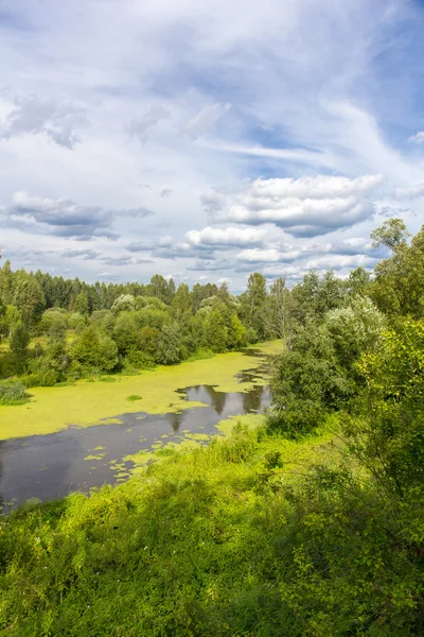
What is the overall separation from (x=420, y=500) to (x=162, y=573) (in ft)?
16.8

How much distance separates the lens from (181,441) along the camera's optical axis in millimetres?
15820

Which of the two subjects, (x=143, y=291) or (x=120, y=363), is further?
(x=143, y=291)

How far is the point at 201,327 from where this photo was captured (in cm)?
4403

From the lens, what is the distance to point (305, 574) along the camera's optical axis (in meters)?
6.27

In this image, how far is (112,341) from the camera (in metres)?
29.7

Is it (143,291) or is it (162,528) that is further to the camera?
(143,291)

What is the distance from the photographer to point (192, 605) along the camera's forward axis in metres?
5.42

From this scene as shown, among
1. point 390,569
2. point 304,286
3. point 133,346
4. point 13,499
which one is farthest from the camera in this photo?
point 133,346

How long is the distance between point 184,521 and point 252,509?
65.5 inches

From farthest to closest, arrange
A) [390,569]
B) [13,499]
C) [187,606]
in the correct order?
[13,499]
[187,606]
[390,569]

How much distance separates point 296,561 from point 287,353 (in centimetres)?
1159

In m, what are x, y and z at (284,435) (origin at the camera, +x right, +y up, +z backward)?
(2.79, -4.50, -14.70)

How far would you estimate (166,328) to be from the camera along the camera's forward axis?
34938 mm

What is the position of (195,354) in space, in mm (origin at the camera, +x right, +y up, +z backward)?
(-1784, -3855, -41500)

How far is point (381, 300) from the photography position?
18766 mm

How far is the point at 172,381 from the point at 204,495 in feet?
61.7

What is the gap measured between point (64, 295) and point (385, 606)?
72.6 m

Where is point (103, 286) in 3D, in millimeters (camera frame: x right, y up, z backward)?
(-21618, 6433, -76062)

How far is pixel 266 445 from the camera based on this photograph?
1413 centimetres

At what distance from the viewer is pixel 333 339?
55.1 ft

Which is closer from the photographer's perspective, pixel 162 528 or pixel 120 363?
pixel 162 528

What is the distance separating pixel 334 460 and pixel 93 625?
6883mm
